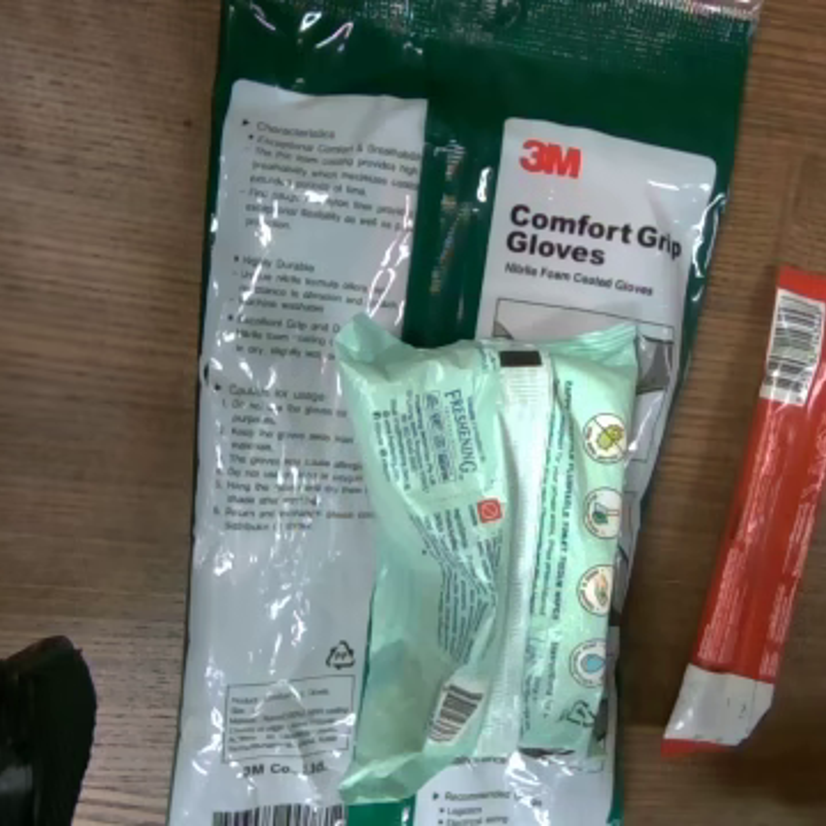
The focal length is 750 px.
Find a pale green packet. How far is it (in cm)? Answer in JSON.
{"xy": [492, 421], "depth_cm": 18.0}
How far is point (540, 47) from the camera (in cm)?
19.8
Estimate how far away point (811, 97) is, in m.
0.219
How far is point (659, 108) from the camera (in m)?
0.204
